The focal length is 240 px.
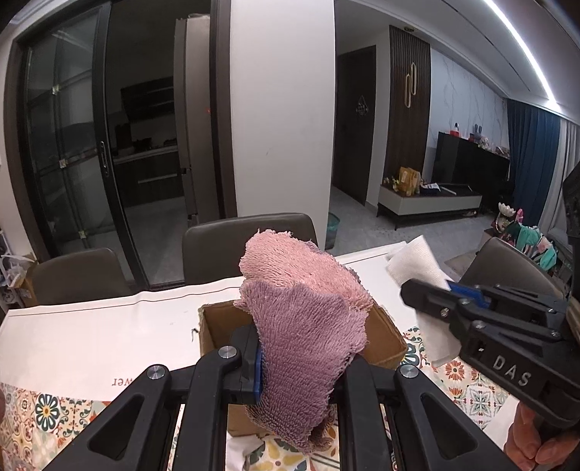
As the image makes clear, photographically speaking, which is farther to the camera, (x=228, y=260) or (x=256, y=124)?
(x=256, y=124)

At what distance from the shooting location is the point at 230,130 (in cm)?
112.8

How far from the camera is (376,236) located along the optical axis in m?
2.297

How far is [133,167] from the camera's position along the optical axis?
2585mm

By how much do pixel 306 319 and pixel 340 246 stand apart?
2.076 metres

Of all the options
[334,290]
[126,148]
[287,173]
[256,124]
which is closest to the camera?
[334,290]

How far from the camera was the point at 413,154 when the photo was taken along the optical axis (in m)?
2.451

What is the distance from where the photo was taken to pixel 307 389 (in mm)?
65

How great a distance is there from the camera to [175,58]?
100.2 centimetres

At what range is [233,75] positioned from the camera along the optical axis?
983 mm

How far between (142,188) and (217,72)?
8.095 feet

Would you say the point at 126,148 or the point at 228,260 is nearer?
the point at 228,260

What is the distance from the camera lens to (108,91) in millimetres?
2047

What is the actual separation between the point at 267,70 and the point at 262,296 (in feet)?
4.244

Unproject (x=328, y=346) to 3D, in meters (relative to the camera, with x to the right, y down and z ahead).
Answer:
(0.014, 0.039, 0.076)

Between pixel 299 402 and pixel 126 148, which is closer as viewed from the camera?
pixel 299 402

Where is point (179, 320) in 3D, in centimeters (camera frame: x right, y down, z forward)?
(-23.9, 18.1, 44.5)

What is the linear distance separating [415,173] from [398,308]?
222.4 cm

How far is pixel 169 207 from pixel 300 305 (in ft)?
10.580

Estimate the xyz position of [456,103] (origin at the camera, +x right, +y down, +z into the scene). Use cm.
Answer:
(232.3, -186.3, 227.1)

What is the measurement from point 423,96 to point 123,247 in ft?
10.780

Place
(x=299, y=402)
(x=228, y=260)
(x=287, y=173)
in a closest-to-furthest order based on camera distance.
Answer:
(x=299, y=402) → (x=228, y=260) → (x=287, y=173)

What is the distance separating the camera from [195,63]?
1021mm
